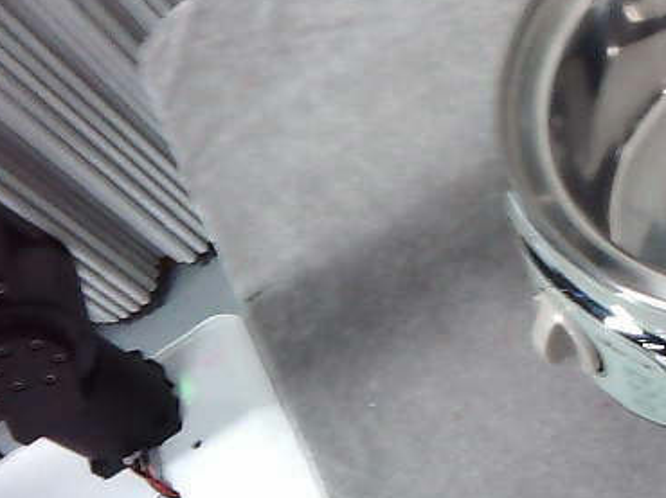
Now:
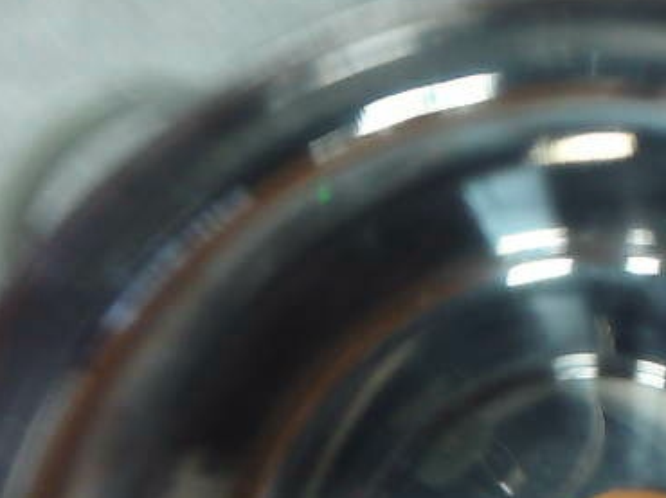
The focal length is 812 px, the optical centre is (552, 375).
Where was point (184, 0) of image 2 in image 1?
out of view
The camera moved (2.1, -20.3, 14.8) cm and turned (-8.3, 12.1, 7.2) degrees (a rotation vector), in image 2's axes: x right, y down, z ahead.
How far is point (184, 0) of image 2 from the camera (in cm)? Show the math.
Match in image 1: out of view, so can't triangulate
Depth by eye ~ 35.0 cm
